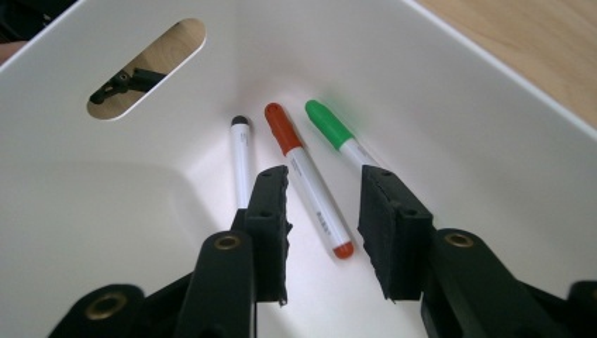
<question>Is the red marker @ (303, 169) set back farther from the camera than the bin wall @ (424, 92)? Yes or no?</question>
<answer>yes</answer>
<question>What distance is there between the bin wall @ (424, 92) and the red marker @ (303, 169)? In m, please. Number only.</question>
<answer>0.111</answer>
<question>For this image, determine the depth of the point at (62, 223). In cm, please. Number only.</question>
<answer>15.8</answer>
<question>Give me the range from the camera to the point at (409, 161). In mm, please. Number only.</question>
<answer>207</answer>
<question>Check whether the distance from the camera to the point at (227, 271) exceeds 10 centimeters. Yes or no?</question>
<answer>no</answer>
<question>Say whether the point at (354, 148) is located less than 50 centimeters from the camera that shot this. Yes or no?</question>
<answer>yes</answer>
